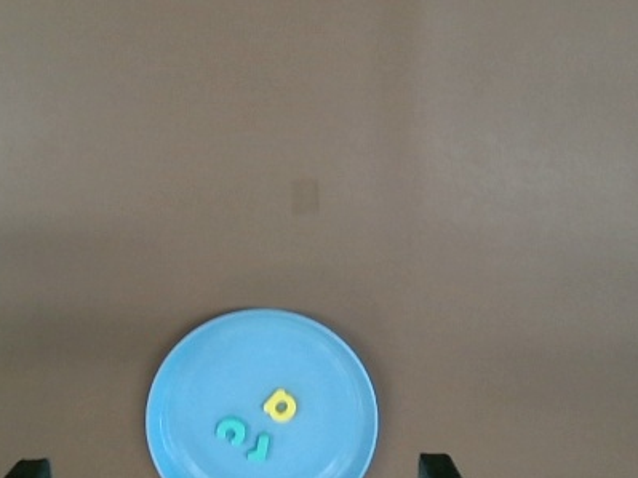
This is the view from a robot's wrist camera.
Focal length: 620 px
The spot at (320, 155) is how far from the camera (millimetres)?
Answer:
~539 mm.
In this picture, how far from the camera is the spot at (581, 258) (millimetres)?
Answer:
~564 mm.
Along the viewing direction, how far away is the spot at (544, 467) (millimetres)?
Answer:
~578 mm.
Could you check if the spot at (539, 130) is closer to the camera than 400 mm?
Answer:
No.
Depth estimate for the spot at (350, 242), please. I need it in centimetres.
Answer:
~54.7 cm.
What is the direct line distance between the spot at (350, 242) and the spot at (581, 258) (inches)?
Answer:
~8.1 in.
